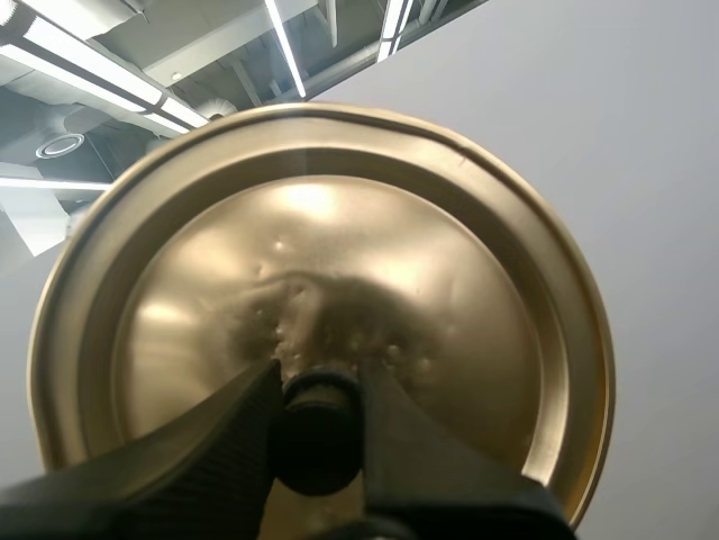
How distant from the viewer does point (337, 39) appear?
3.191 m

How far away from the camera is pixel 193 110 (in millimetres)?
2729

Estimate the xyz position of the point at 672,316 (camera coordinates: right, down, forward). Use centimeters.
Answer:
(27.9, 4.4, 39.6)

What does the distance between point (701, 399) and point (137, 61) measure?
10.497ft

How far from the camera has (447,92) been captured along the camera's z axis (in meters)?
0.353

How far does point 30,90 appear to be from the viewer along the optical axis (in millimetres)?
2285

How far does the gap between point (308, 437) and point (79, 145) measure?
308.9cm

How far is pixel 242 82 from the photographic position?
10.193ft

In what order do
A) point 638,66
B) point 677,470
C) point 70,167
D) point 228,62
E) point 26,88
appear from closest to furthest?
1. point 638,66
2. point 677,470
3. point 26,88
4. point 70,167
5. point 228,62

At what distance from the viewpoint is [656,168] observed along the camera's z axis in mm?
370

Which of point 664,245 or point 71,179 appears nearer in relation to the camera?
point 664,245

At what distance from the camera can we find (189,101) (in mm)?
3073

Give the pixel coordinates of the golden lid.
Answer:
[449, 282]

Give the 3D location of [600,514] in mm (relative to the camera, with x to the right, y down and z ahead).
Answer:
(232, 245, 430)

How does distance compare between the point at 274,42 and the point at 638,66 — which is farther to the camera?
the point at 274,42

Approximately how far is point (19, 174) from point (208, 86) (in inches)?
51.65

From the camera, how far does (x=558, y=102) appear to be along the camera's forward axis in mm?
359
